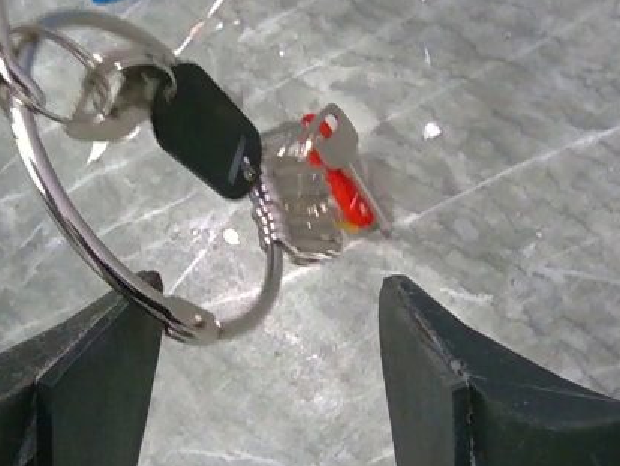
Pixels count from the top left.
Input: How far should the jaws open to grab the black-headed key near (202, 128)?
Output: 0.8 inches.
Input: Length of the black-headed key near (202, 128) (longest side)?
Output: 1.1 inches.
